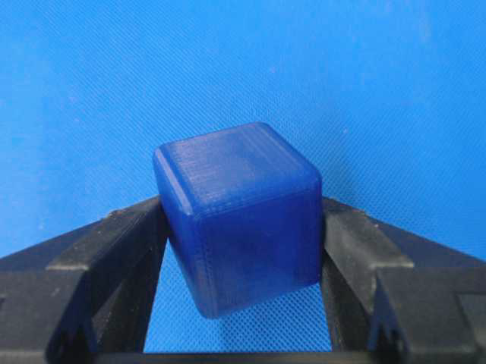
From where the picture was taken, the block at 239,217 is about 11.7 cm away.
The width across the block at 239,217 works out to 3.9 cm.
